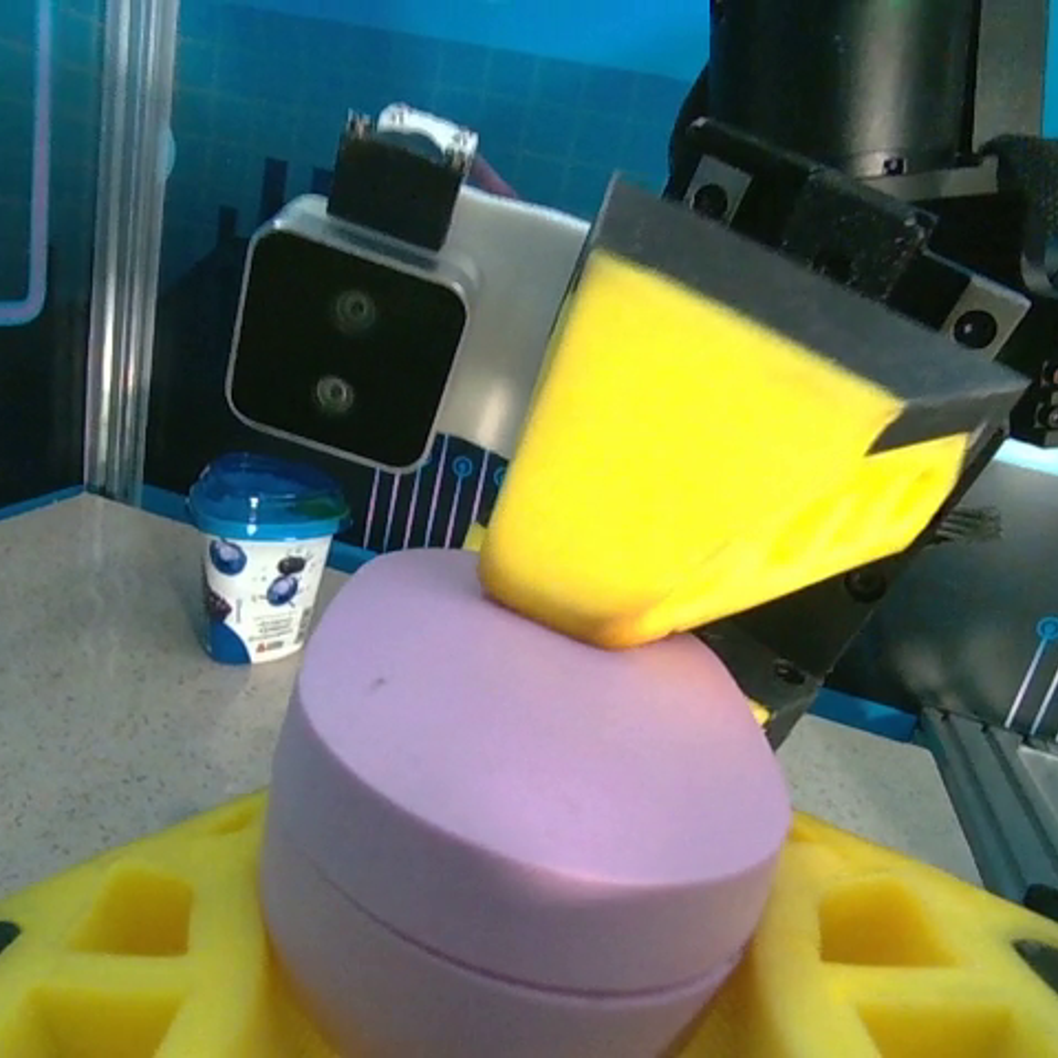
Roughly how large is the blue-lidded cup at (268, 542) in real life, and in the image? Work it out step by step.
Physical size ≈ 12.4 cm
Edge pixels: (268, 459), (268, 660)
Size in the image = 660 - 459 = 201 px
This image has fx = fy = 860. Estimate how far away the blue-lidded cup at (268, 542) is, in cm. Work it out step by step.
Depth = focal length * physical size / size in the image = 860 * 12.4 / 201 = 53.1 cm
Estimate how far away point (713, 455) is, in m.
0.075
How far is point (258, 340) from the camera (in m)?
0.163
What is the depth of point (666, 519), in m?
0.075
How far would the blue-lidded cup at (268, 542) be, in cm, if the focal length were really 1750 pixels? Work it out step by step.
Depth = focal length * physical size / size in the image = 1750 * 12.4 / 201 = 108.0 cm
